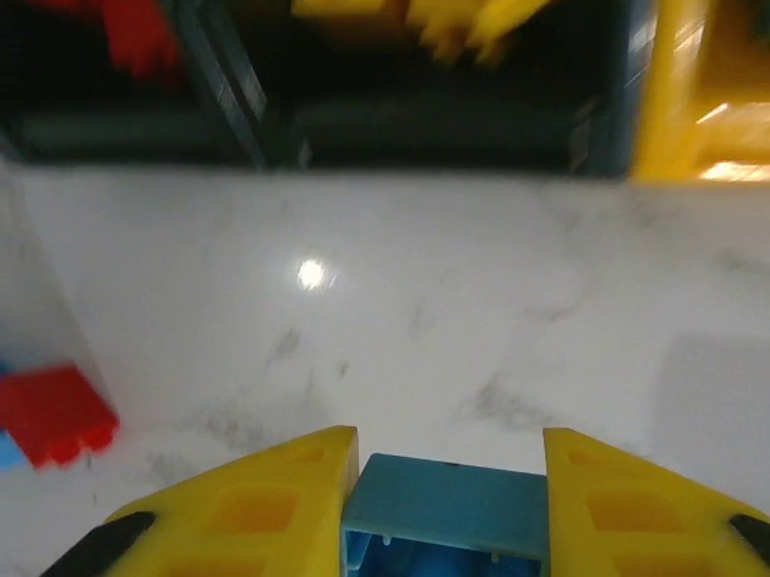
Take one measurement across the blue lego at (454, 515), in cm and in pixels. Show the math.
Real size ≈ 2.4 cm
Edge pixels: (342, 515), (545, 515)
Apparent size = 545 − 342 = 203 px
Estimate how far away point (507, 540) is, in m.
0.072
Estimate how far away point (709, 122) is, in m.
0.141
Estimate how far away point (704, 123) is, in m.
0.141
